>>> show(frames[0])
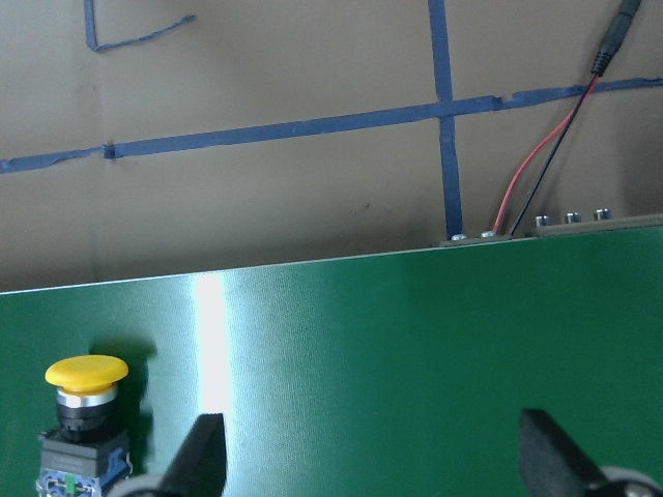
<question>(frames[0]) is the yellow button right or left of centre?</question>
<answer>left</answer>
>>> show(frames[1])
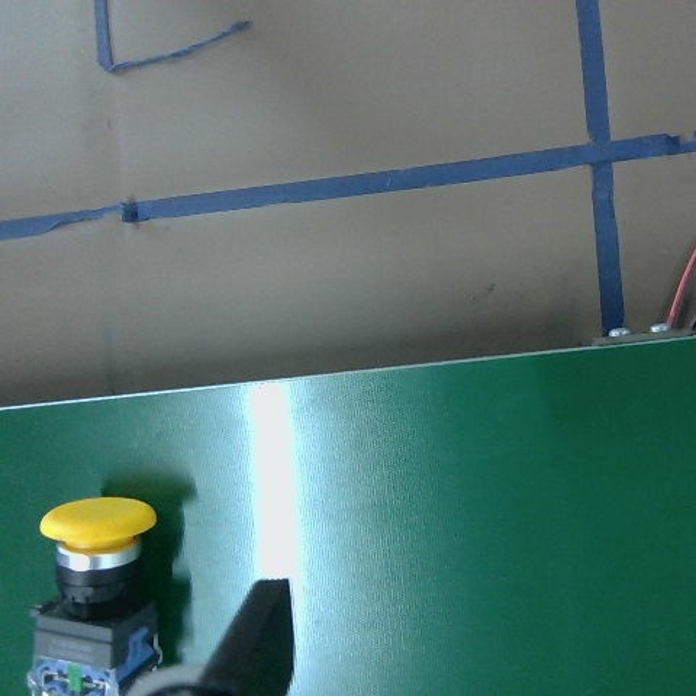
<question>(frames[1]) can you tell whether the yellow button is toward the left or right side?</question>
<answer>left</answer>
